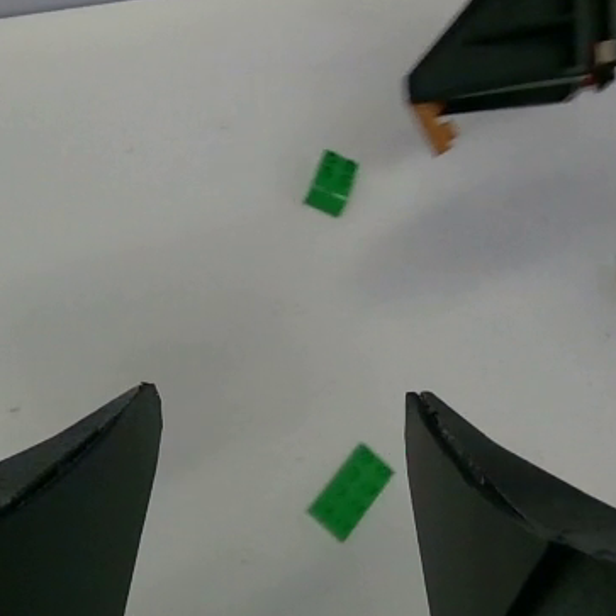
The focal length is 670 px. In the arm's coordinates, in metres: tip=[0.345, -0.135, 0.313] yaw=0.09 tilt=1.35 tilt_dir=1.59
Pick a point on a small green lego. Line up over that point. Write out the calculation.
Small green lego: pixel (340, 504)
Spot straight below the gripper: (149, 553)
Offset right in the image ~ 0.123 m
Offset up in the image ~ 0.037 m
Image right, in the arm's axes = (cos(yaw), sin(yaw)) = (cos(0.09), sin(0.09)) = (0.996, 0.090)
Image up, in the arm's axes = (-sin(yaw), cos(yaw)) = (-0.090, 0.996)
Move = offset right * image right + offset up * image up = 0.123 * (0.996, 0.090) + 0.037 * (-0.090, 0.996) = (0.119, 0.048) m
Target = tip + move = (0.345, -0.135) + (0.119, 0.048) = (0.464, -0.087) m
Length of the move = sqrt(0.119**2 + 0.048**2) = 0.128 m
Lined up before the move (within 0.02 m)? 0.128 >= 0.02, so no
